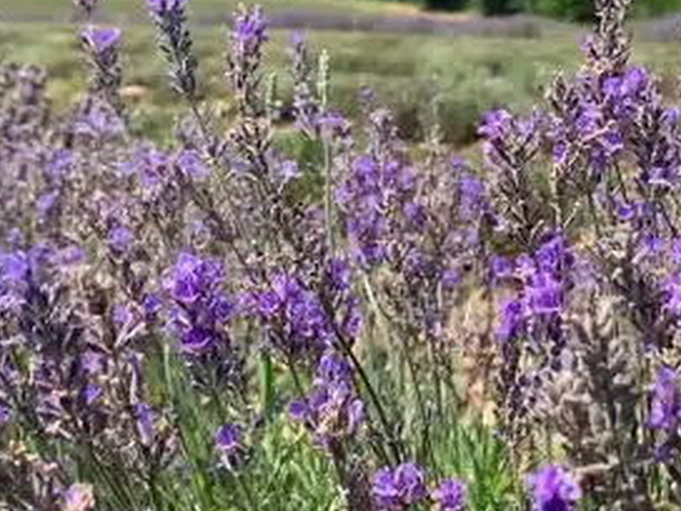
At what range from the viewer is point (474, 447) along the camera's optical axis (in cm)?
360

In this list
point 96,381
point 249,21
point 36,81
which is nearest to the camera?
point 96,381

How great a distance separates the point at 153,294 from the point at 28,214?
3.18m

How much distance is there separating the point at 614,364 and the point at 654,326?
0.32 m

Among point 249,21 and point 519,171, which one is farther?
point 249,21

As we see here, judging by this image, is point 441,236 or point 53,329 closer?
point 53,329

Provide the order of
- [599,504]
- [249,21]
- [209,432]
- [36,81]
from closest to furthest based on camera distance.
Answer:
[599,504]
[249,21]
[209,432]
[36,81]

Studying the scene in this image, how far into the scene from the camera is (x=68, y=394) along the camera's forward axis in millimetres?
1765

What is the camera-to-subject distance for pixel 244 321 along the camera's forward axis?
4.10 m

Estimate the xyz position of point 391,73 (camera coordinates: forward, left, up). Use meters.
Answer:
(18.03, -0.80, 2.84)

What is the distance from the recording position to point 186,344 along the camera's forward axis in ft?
6.87

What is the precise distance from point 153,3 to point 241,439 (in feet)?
3.16

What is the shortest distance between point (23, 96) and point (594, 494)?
6.41 meters

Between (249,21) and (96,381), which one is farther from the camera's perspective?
(249,21)

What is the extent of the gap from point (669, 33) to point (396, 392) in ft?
70.2

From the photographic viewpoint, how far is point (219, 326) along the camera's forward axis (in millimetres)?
2200

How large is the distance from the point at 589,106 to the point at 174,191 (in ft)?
5.84

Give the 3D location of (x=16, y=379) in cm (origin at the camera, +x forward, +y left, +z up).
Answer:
(227, 60, -23)

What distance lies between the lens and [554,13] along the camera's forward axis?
5249 cm

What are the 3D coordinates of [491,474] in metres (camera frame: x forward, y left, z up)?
(3.62, -0.48, -0.69)

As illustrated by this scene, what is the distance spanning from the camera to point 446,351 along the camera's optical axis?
11.5ft

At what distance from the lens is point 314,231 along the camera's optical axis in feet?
8.12

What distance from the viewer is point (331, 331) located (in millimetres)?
2386
